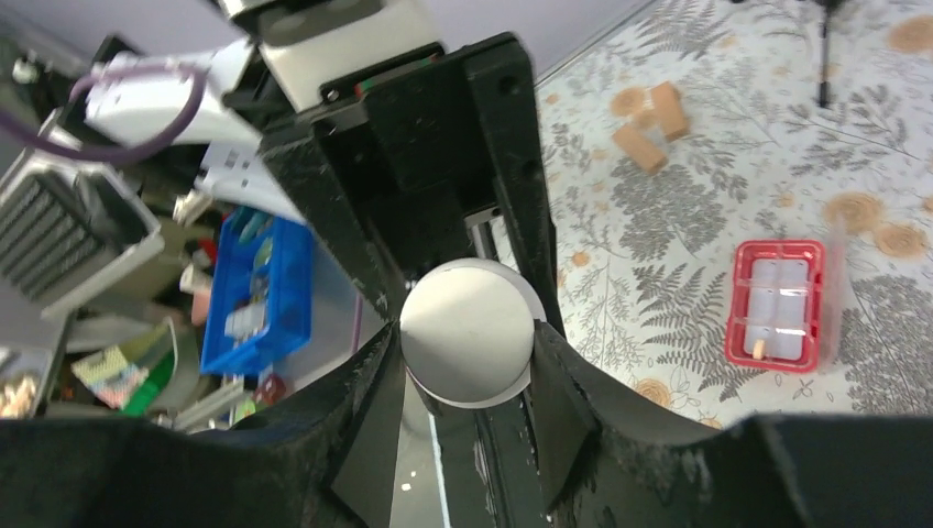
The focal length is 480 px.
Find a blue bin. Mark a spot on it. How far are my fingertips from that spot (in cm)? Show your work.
Where the fingertips would meet: at (468, 328), depth ≈ 14.9 cm
Blue bin: at (283, 336), depth ≈ 76.8 cm
Ahead = object depth − fingertip depth = 76.8 − 14.9 = 61.9 cm
Right of the fingertips ≈ -30.3 cm
Down from the fingertips ≈ 9.0 cm
Total distance = √(ahead² + right² + down²) = √(61.9² + (-30.3)² + 9.0²) = 69.5 cm
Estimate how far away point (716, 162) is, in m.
0.49
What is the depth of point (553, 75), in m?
0.69
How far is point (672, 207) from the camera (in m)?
0.51
